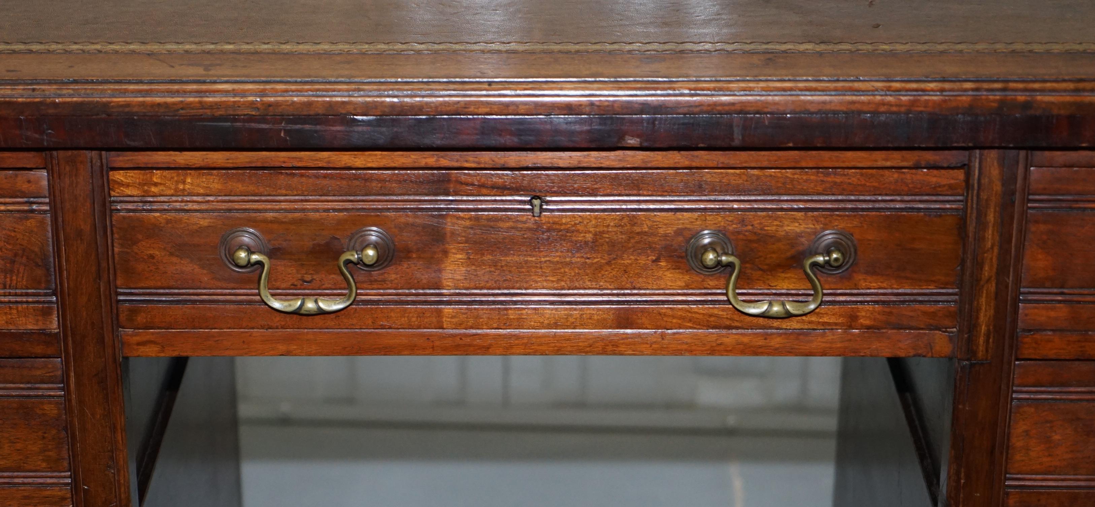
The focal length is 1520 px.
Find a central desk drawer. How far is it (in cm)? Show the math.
Position in the image: (543, 251)
Edges: (116, 251), (957, 251)
Apparent size = 957 - 116 = 841 px
Real size ≈ 55.0 cm
Distance = focal length · real size / apparent size = 1520 · 55.0 / 841 = 99.4 cm
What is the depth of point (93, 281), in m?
0.990
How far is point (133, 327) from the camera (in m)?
1.009
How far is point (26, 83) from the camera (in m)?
0.967
